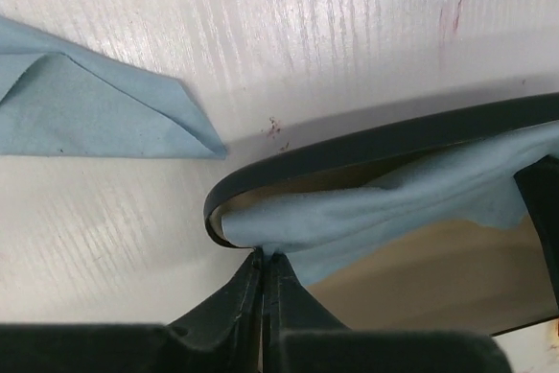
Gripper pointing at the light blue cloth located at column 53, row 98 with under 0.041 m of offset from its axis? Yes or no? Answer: no
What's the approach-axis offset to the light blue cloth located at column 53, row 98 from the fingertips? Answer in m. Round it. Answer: 0.04 m
